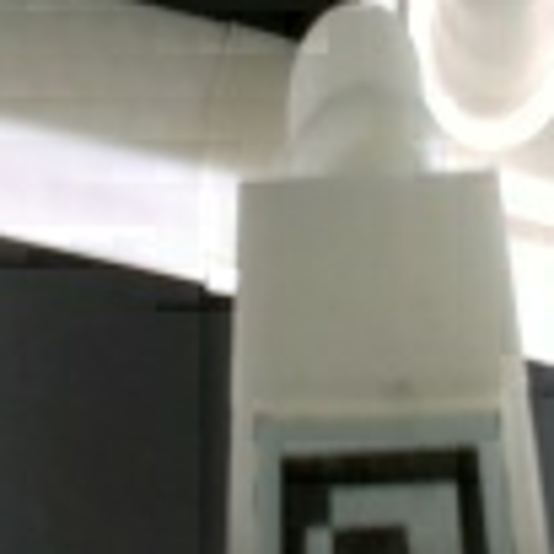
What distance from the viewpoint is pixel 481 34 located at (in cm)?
17.7

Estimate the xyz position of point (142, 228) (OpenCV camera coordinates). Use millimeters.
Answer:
(-30, -6, 193)

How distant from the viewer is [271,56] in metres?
0.20

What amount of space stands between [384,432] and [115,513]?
0.22 meters

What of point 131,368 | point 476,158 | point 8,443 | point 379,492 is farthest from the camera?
point 8,443

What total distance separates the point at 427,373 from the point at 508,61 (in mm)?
99

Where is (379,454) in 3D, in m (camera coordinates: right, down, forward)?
(0.010, 0.010, 0.081)

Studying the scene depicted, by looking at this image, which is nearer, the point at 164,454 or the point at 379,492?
the point at 379,492

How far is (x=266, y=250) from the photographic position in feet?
0.30

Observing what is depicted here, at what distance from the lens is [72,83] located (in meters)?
0.19

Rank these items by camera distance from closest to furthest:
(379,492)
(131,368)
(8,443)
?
(379,492) < (131,368) < (8,443)

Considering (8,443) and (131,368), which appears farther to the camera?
(8,443)

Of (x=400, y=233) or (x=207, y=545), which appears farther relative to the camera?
(x=207, y=545)

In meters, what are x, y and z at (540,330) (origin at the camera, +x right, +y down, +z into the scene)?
(0.060, 0.007, 0.189)

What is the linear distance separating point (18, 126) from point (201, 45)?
0.04 metres

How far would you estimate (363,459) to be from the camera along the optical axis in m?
0.08

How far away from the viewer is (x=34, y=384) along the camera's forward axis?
272mm

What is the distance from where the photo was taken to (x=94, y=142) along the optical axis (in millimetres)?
188

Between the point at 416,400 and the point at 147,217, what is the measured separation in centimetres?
11.7

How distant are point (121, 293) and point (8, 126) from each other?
65 millimetres

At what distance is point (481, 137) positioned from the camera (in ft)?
0.56

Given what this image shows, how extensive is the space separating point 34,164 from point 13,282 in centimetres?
6.9

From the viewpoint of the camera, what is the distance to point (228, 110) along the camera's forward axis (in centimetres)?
19.3
